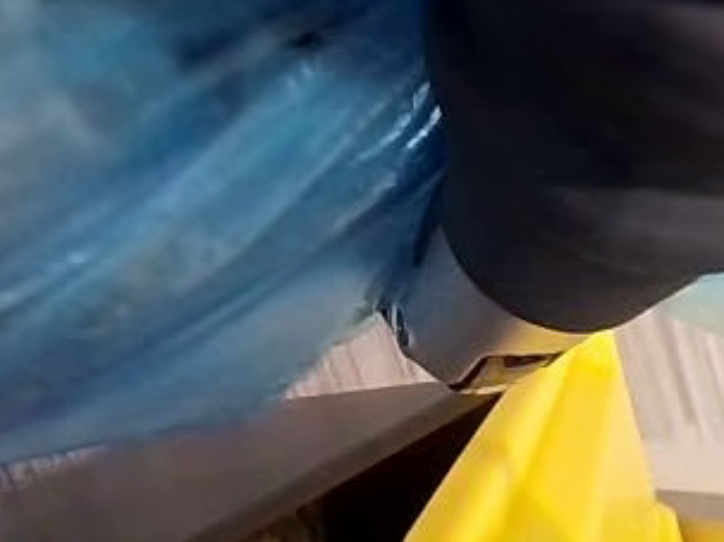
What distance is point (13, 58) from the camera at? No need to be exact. approx. 0.11 m
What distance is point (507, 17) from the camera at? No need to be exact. approx. 0.07 m
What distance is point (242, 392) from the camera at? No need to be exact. approx. 0.14 m
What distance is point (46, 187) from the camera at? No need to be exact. approx. 0.11 m
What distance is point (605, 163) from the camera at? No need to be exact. approx. 0.07 m
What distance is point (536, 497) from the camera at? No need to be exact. approx. 0.18 m
